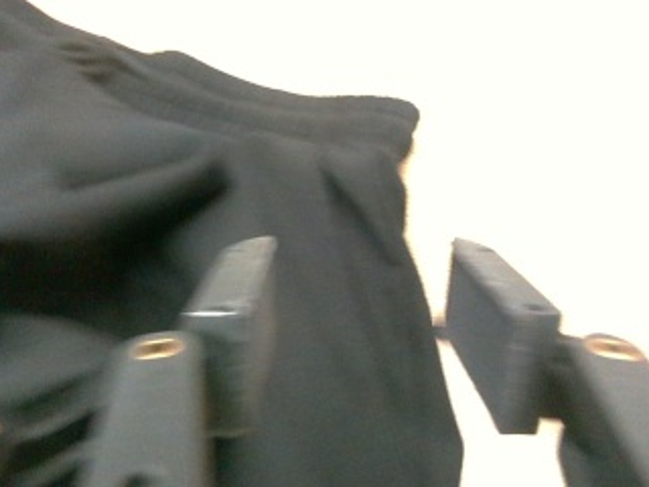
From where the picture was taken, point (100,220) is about 18 centimeters away.
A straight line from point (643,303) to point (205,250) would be 18 centimeters long.
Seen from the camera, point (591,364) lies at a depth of 7 centimeters.
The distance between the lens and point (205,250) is 19 centimeters.
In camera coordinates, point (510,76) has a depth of 26 centimeters.
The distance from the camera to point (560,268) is 19 centimeters.
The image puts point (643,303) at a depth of 18 centimeters.
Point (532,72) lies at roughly 26 centimeters from the camera.
